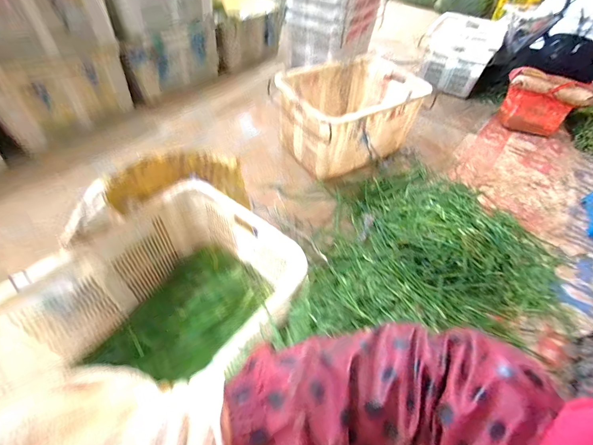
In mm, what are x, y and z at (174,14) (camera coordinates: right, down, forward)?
(-609, -1031, 1471)

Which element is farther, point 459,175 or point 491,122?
point 491,122

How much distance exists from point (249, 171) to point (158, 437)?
1.26 meters

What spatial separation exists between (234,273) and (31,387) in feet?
1.80

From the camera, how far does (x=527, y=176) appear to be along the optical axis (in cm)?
145.8

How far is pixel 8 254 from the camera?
1036 mm

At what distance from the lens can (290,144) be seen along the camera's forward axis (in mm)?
1465

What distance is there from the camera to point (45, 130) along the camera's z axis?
4.334 ft

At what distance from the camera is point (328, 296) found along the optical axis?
965 millimetres

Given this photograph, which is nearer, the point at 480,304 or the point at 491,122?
the point at 480,304

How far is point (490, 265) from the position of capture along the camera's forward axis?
102.8 centimetres

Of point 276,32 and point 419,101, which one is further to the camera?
point 276,32

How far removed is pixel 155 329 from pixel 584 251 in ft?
5.12

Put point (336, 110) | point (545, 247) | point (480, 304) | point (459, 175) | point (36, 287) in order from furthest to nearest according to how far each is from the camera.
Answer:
point (336, 110) > point (459, 175) > point (545, 247) > point (480, 304) > point (36, 287)

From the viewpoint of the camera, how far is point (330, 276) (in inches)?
41.46

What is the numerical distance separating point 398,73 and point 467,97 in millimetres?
684

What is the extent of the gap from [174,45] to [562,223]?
201.9cm

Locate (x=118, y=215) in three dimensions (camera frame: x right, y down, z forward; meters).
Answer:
(-0.409, -0.016, 0.679)

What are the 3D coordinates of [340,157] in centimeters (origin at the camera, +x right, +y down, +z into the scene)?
(18.8, -27.7, 127.1)

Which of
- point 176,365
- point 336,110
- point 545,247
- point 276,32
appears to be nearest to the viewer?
point 176,365

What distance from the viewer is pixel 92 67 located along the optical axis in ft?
4.36

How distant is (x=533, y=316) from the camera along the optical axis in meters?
0.99

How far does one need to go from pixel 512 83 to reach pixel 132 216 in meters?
1.89
